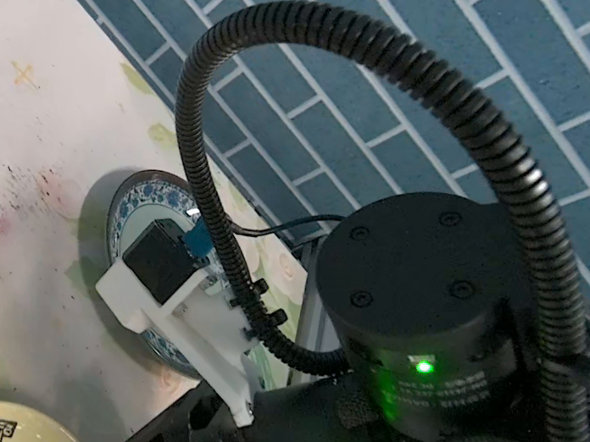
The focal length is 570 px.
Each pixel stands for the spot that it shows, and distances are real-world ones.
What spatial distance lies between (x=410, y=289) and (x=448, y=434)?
1.68 inches

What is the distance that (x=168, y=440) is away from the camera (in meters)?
0.26

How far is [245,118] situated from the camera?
598mm

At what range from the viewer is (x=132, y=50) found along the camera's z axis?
0.56 m

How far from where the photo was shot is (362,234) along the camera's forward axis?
0.22 metres

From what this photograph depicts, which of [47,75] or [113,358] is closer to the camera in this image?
[113,358]

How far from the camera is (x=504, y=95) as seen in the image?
55.9 cm

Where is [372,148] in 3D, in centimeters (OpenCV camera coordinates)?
(6.4, -6.4, 60.2)

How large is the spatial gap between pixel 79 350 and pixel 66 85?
0.642ft

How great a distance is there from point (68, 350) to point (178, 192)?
0.553 ft

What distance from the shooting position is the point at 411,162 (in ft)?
1.99

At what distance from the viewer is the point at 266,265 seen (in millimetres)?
552

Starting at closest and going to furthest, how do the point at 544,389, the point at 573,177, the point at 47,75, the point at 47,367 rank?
the point at 544,389 → the point at 47,367 → the point at 47,75 → the point at 573,177

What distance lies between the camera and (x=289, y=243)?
0.67 meters

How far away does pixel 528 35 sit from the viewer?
0.53 metres

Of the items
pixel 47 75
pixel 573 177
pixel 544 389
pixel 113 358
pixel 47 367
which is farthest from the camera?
pixel 573 177

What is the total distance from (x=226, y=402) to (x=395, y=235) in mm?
104

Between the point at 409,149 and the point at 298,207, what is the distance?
0.401 feet

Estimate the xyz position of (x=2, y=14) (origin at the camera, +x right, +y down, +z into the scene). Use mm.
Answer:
(-212, -145, 379)

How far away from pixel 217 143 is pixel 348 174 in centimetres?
13.3

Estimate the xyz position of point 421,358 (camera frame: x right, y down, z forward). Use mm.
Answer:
(32, 37, 188)

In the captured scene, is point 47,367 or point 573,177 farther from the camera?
point 573,177
